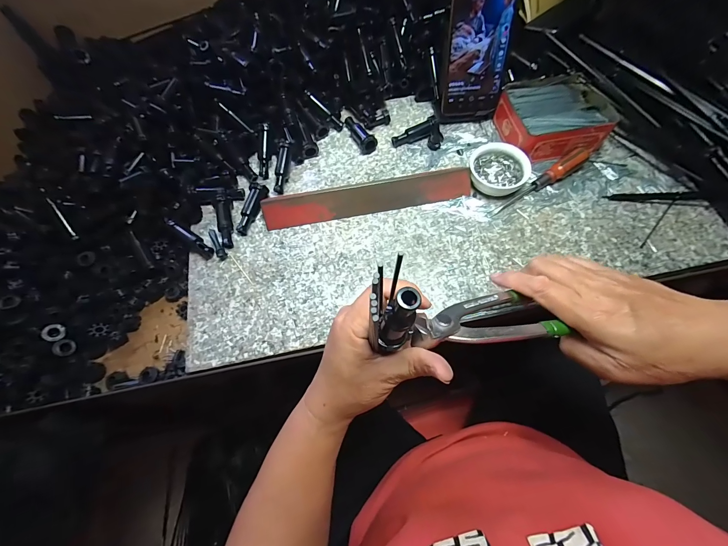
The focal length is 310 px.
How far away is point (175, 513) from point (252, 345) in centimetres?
100.8

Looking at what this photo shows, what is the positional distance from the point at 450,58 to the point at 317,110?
19.1 centimetres

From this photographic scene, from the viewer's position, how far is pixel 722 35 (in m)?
0.38

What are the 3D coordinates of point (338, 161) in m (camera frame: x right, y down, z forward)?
(-0.036, -0.158, 0.437)

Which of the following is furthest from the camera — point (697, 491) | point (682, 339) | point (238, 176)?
point (697, 491)

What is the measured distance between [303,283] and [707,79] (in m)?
0.55

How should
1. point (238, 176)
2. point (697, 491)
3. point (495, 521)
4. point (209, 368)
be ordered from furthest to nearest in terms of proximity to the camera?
point (697, 491), point (238, 176), point (209, 368), point (495, 521)

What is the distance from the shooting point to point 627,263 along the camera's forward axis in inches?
14.04

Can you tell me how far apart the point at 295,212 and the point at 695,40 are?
549mm

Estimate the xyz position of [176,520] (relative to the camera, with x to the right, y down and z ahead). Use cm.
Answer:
(-56.8, 74.9, 94.6)

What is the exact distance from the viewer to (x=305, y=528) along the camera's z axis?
24.3 centimetres

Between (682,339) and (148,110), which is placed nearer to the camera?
(682,339)

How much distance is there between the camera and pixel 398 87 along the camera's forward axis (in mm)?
482

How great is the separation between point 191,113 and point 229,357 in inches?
13.49

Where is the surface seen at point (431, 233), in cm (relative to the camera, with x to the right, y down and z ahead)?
(8.3, -4.8, 38.1)

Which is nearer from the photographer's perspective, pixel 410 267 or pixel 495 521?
pixel 495 521

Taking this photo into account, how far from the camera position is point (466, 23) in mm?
375

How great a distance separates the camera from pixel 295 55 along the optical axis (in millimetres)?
446

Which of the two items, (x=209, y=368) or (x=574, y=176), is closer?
(x=209, y=368)

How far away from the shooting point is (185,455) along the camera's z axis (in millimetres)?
1004

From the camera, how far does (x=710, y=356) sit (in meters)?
0.20

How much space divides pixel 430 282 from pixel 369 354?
16.0 centimetres

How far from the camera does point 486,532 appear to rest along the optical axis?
8.79 inches
